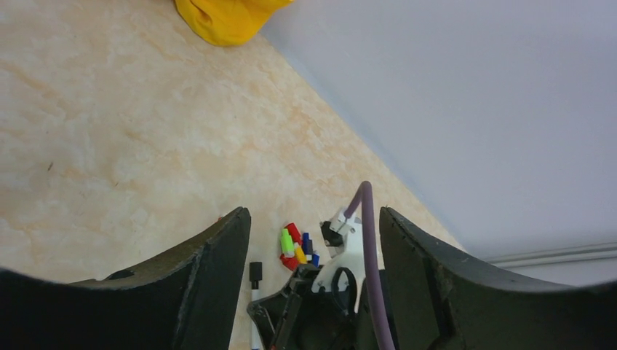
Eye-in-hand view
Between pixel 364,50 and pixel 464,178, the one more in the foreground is pixel 364,50.
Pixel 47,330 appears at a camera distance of 41 millimetres.
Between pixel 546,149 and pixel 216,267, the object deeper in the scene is pixel 546,149.
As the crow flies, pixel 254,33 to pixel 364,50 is 187 millimetres.
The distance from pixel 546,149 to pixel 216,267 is 684 millimetres.
